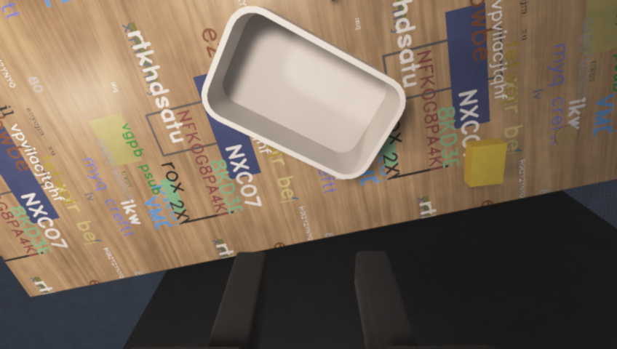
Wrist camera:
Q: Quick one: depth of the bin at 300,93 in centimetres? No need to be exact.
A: 38 centimeters
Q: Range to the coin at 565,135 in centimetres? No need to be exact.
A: 40 centimeters
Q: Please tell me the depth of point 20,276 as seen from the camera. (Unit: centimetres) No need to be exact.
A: 49 centimeters
